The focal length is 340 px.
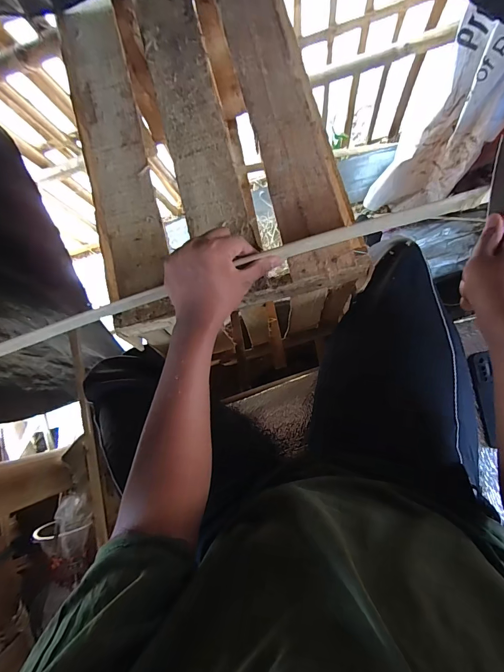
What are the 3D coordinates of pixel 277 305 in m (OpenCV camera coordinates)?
(0.066, -0.057, 0.776)

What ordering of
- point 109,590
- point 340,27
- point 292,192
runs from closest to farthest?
1. point 109,590
2. point 292,192
3. point 340,27

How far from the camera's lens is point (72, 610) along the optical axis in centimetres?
27.0

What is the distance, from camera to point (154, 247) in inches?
19.50

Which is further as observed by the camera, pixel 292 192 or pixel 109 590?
pixel 292 192

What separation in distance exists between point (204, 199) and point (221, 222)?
0.142 ft

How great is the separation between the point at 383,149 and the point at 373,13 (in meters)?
0.338

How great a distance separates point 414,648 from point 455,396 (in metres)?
0.325

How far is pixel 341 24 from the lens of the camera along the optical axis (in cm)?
90.4

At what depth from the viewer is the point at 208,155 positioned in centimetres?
52.4

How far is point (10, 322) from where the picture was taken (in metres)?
0.753

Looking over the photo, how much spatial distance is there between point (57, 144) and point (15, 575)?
40.00 inches

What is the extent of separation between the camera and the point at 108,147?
1.804 ft

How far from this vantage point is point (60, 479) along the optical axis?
0.593 metres

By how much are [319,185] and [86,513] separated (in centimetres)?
68.1

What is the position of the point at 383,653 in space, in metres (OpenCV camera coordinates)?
(0.077, 0.186, 0.166)

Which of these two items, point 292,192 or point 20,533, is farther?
point 20,533

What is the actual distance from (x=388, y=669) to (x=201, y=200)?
523 mm

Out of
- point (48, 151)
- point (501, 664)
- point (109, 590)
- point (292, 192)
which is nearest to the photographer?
point (501, 664)

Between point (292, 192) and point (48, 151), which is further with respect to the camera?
point (48, 151)

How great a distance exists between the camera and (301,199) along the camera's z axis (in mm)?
473

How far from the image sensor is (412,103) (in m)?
1.174

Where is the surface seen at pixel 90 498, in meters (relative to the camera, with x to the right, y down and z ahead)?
(-0.298, 0.313, 0.634)
